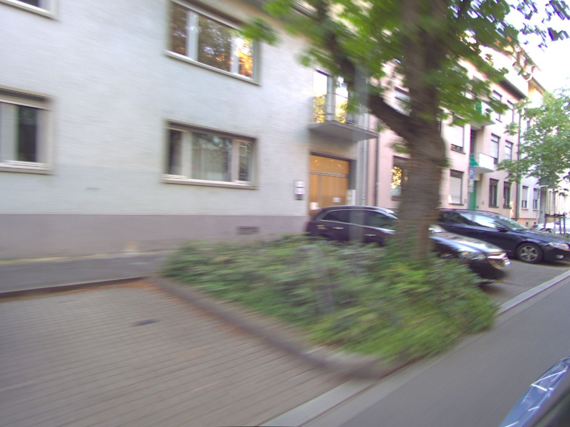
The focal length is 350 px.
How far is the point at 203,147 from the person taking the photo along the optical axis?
10.2m

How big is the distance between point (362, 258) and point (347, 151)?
353 inches

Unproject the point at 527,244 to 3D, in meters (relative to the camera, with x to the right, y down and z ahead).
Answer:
(7.52, 0.92, 11.61)

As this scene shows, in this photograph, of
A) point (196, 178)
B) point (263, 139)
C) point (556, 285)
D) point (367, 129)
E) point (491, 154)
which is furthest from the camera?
point (491, 154)

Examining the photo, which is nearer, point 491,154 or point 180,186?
point 180,186

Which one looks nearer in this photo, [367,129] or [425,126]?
[367,129]

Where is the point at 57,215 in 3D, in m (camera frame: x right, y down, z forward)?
(-4.72, 0.03, 7.02)

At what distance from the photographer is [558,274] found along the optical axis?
9174mm

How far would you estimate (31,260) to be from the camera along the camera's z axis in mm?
6577

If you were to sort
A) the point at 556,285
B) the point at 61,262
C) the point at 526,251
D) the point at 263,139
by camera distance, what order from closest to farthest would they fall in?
the point at 61,262, the point at 556,285, the point at 263,139, the point at 526,251

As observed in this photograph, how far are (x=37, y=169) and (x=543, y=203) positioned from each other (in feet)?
144

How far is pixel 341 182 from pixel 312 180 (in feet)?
8.55

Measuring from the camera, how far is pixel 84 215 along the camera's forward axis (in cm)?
739

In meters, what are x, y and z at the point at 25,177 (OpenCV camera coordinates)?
(-5.14, -0.70, 6.64)

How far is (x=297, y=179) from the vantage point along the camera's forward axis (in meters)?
12.0

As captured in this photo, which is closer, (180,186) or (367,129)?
(367,129)

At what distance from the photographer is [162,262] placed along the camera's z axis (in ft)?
21.0

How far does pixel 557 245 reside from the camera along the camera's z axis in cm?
1110

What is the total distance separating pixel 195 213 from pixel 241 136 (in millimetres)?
2752

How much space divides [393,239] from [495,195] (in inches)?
997

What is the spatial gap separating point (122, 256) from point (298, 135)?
6883 millimetres

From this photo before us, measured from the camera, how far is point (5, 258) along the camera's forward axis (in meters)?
6.43

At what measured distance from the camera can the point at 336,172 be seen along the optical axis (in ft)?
46.2
